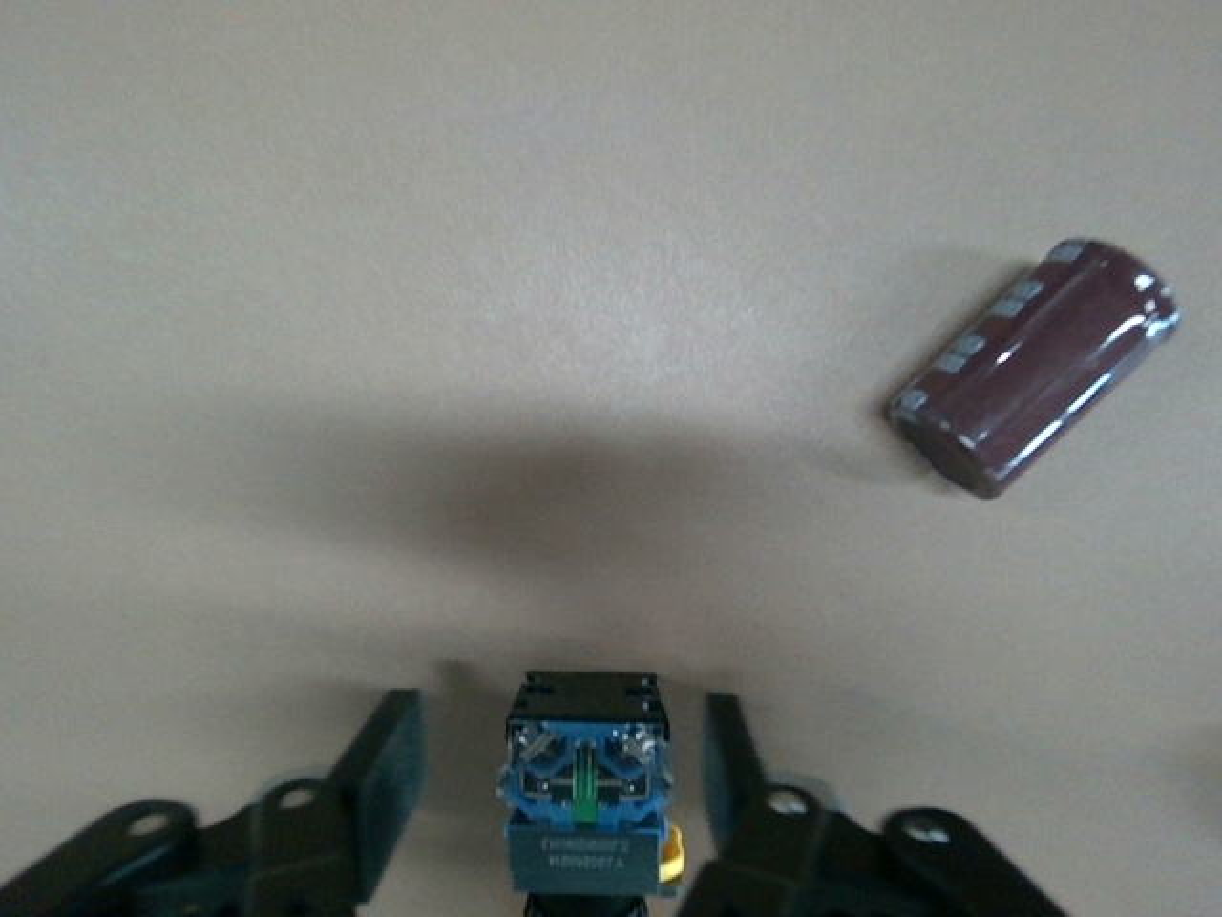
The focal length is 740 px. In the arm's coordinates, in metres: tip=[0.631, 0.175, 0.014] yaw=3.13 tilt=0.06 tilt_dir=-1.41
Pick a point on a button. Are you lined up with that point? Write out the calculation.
Button: pixel (581, 791)
Where the gripper would land: (567, 730)
Offset right in the picture: about 0.003 m
Offset up in the picture: about -0.009 m
Picture right, in the arm's axes = (cos(yaw), sin(yaw)) = (cos(3.13), sin(3.13)) = (-1.000, 0.012)
Picture up, in the arm's axes = (-sin(yaw), cos(yaw)) = (-0.012, -1.000)
Move = offset right * picture right + offset up * picture up = 0.003 * (-1.000, 0.012) + (-0.009) * (-0.012, -1.000) = (-0.003, 0.009) m
Goal = tip + move = (0.631, 0.175) + (-0.003, 0.009) = (0.628, 0.184) m
Length of the move = sqrt((-0.003)^2 + 0.009^2) = 0.009 m
Lined up (within 0.02 m)? 0.009 < 0.02, so yes
